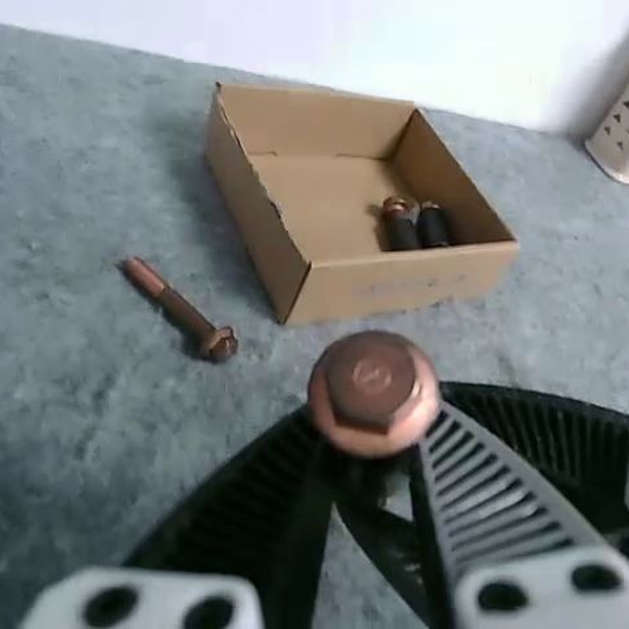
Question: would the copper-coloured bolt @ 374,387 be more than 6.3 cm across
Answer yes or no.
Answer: no

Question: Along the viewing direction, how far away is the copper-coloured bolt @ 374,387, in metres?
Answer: approx. 0.111 m

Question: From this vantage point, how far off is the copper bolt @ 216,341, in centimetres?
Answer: approx. 29.3 cm

